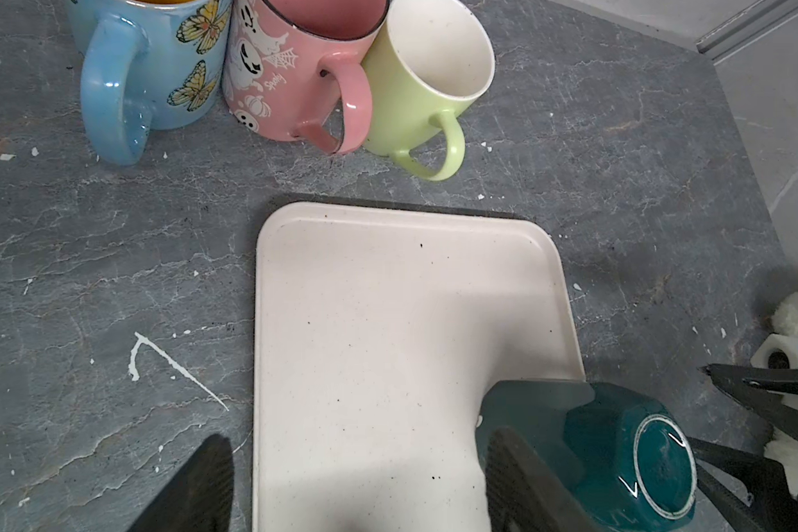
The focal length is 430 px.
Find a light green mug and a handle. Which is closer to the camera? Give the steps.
Light green mug: at (428, 62), depth: about 33.1 cm
Handle: at (116, 129), depth: about 21.3 cm
Comparison: 21.3 < 33.1
Answer: handle
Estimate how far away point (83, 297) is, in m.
0.251
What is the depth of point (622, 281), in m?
0.431
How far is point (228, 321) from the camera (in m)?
0.277
